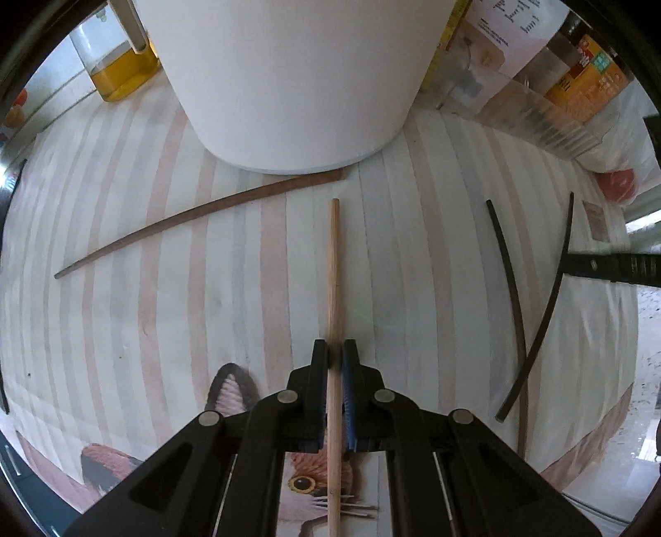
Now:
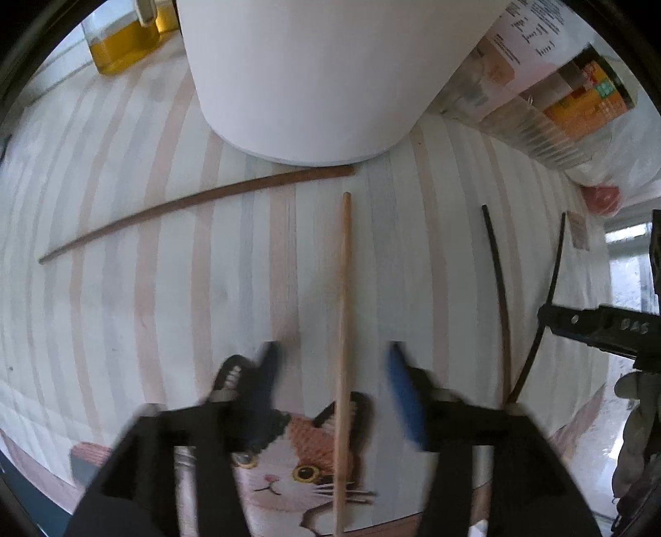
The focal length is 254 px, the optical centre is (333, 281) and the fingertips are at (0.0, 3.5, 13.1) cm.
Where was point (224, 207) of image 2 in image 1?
[218, 220]
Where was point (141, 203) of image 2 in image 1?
[144, 220]
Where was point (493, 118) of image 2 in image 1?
[491, 107]
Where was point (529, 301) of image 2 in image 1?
[544, 301]
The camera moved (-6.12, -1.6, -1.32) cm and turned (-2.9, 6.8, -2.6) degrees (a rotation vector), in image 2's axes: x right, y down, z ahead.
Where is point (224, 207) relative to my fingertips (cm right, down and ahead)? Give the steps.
Same point in image 1: (218, 220)
Lens distortion: too large to triangulate
Depth ≈ 13.6 cm
Right of the camera ≈ -6.5 cm
Down from the camera ≈ -4.4 cm
From the fingertips = (right, down, depth) − fingertips = (-6.5, -4.4, 13.6) − (0.0, 3.5, 13.1) = (-6.5, -7.9, 0.5) cm
Would the fingertips close on that exact spot? no
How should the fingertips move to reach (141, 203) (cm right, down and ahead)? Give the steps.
Same point in image 1: (144, 220)
Lens distortion: too large to triangulate
Depth ≈ 12.3 cm
Right of the camera ≈ -12.3 cm
Down from the camera ≈ -5.0 cm
From the fingertips = (right, down, depth) − fingertips = (-12.3, -5.0, 12.3) − (0.0, 3.5, 13.1) = (-12.3, -8.5, -0.8) cm
Would the fingertips close on that exact spot? no
